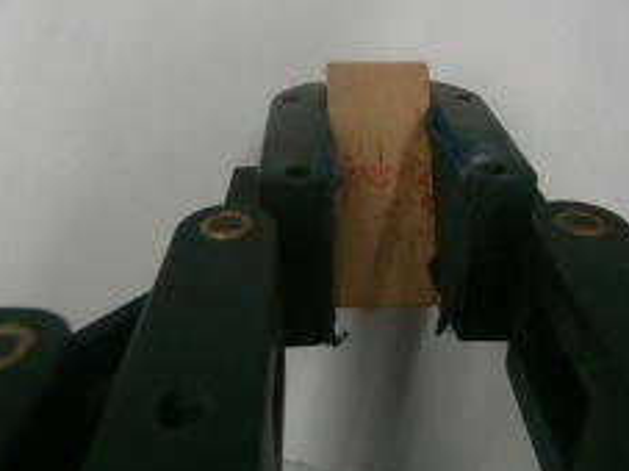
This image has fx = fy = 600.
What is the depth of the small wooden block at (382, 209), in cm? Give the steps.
True span: about 3.9 cm
Edge pixels: (378, 63), (385, 307)
Span in the image = sqrt((385 - 378)^2 + (307 - 63)^2) = 244 px
Distance from the camera = focal length * true span / span in the image = 600 * 3.9 / 244 = 9.6 cm
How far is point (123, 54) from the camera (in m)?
0.114
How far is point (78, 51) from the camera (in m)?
0.114
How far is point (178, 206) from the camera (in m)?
0.109
